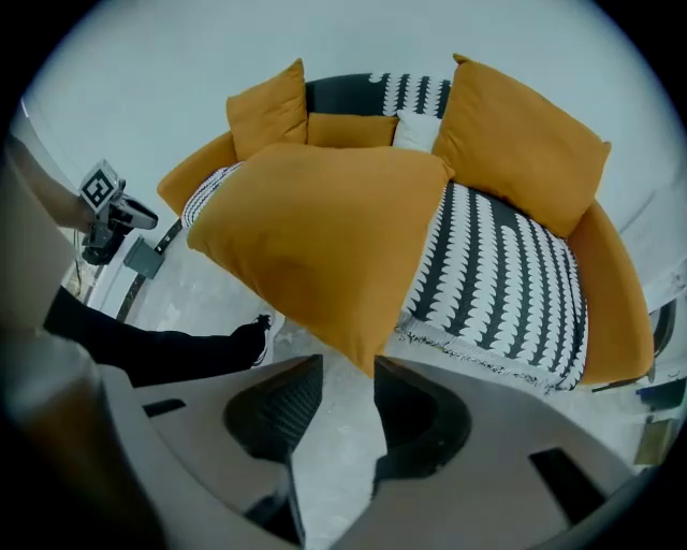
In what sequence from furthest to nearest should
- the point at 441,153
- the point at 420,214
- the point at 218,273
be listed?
1. the point at 218,273
2. the point at 441,153
3. the point at 420,214

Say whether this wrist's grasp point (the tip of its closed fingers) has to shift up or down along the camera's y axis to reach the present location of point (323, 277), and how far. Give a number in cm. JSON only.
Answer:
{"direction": "up", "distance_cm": 5.0}

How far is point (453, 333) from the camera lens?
0.230 m

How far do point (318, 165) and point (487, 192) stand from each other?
0.461 metres

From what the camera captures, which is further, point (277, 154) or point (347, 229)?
point (277, 154)

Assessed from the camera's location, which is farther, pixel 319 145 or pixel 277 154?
pixel 319 145

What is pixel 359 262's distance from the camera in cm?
17.3

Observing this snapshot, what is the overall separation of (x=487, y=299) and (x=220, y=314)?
39.13 inches

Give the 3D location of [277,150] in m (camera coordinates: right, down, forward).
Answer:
(-0.158, -0.289, 0.306)

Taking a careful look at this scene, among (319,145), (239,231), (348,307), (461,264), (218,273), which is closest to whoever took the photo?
(348,307)

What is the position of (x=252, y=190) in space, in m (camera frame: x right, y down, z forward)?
(-0.167, -0.152, 0.248)

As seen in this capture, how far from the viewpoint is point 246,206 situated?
236mm

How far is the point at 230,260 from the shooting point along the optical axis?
232 millimetres

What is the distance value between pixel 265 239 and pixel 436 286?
0.274m

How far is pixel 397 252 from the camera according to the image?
18.2cm

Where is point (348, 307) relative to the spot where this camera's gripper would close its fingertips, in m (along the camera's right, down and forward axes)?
(0.010, -0.019, 0.062)

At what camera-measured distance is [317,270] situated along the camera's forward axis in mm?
181

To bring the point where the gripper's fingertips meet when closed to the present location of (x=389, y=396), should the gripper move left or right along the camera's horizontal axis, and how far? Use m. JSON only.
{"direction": "right", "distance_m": 0.033}

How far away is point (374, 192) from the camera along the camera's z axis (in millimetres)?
195

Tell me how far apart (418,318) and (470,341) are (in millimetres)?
103

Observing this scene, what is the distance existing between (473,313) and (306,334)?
55.2 cm

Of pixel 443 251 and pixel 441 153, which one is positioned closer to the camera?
pixel 443 251

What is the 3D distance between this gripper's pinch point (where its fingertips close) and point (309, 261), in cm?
11.0

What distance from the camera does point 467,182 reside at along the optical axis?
35.1 cm

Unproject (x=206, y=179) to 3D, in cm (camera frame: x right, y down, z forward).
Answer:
(-68.4, -46.9, 58.2)

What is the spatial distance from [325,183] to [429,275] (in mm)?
222

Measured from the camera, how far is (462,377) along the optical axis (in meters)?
0.060
